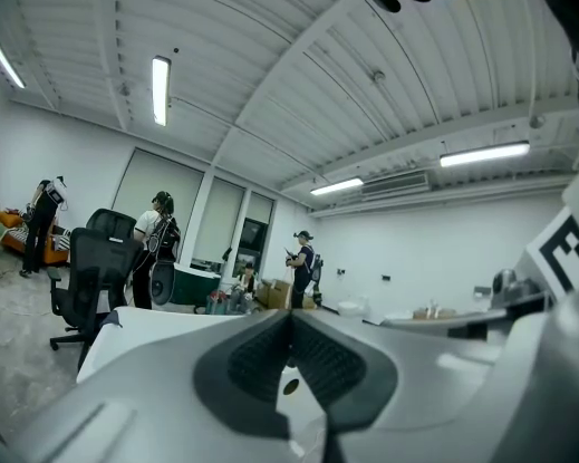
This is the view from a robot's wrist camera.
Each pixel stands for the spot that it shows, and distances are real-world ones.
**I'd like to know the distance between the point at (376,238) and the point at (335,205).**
approximately 4.4 feet

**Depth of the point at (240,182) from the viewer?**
approximately 11.8 feet

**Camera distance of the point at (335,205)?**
approximately 13.9 feet

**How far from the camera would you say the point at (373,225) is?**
approximately 11.6 feet

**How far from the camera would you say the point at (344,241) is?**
approximately 13.2 feet

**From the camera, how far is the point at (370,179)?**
approximately 9.2 feet

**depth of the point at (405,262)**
approximately 9.2 feet

